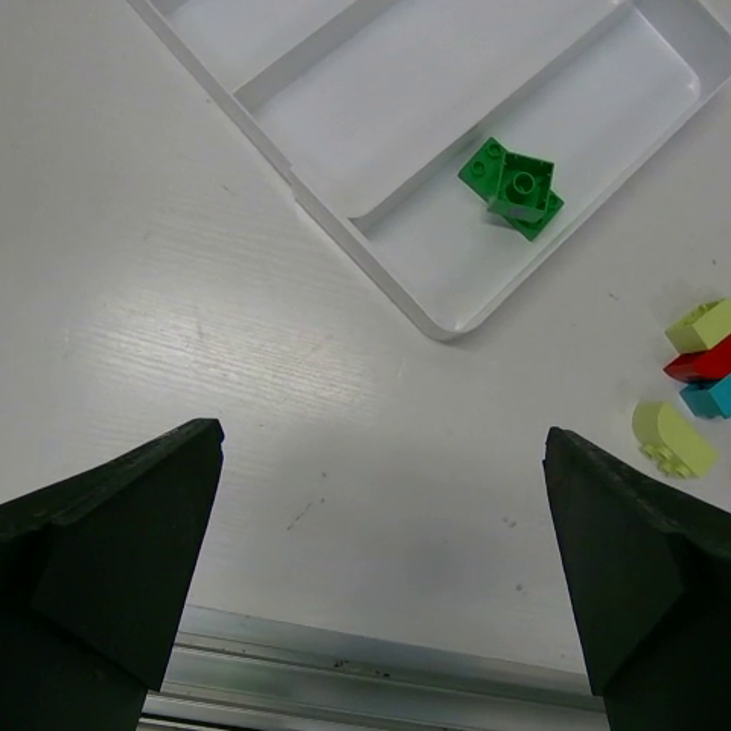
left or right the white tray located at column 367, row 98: Left.
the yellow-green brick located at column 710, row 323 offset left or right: Right by 0.19 meters.
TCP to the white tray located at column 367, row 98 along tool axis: 0.29 meters.
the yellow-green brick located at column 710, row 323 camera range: 0.36 meters.
